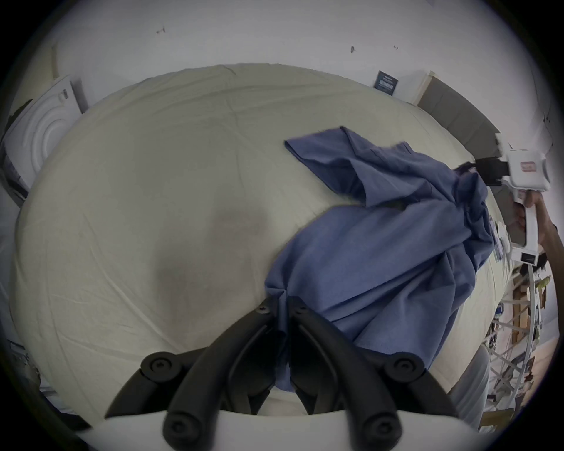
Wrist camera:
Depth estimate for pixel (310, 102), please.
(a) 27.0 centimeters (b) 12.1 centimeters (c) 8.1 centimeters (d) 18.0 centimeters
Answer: a
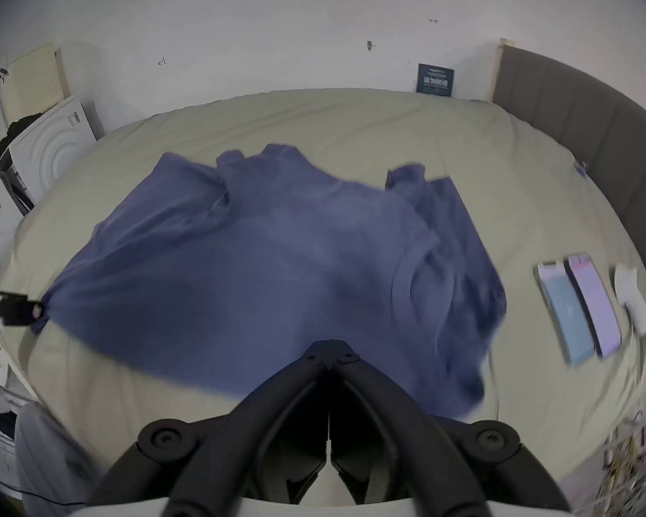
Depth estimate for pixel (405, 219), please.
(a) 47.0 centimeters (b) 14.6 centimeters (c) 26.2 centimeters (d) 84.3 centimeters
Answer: c
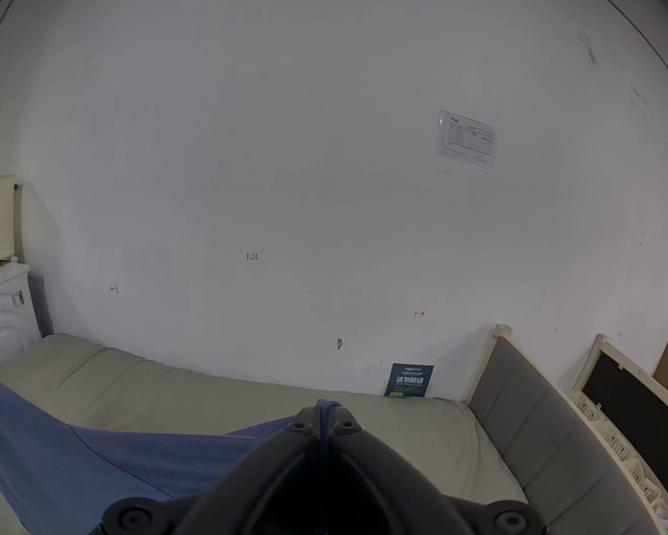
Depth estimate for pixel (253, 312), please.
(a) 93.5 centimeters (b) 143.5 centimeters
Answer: a
